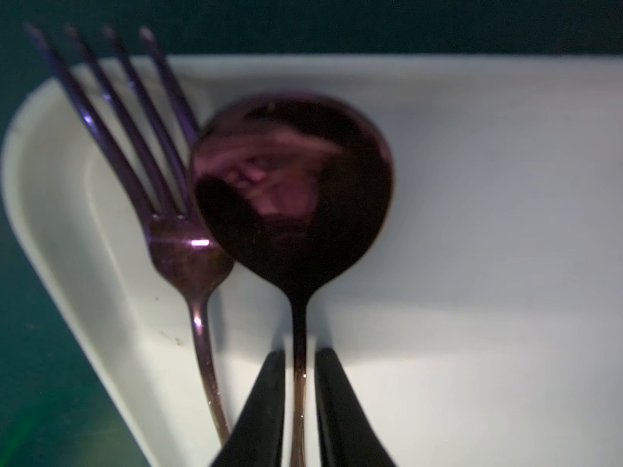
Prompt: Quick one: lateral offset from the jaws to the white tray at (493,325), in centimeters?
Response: right 6.1

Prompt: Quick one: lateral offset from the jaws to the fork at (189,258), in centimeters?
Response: left 3.1

